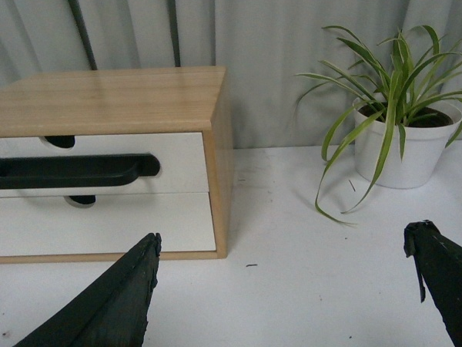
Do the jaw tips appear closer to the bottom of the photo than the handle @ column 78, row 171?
Yes.
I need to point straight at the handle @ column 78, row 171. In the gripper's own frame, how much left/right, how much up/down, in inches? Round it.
The in-plane displacement from the gripper axis to the handle @ column 78, row 171 amounts to 8 in to the left and 4 in down.
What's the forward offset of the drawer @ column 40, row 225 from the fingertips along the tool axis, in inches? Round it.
9 in forward.
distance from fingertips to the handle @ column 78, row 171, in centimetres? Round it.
Roughly 31 cm.
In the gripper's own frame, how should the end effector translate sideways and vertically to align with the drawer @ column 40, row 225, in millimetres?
You'd move 285 mm to the left and 203 mm down.
